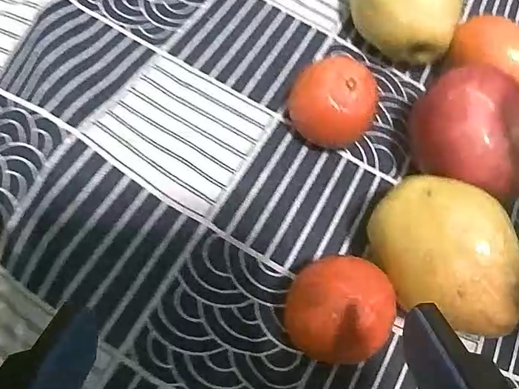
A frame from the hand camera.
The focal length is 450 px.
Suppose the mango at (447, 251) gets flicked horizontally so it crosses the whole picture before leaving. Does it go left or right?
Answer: Left
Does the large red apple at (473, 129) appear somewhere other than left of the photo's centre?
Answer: Yes
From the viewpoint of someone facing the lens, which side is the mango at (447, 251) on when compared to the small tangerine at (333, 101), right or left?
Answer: Left
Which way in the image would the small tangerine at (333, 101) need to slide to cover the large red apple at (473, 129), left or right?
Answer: Right
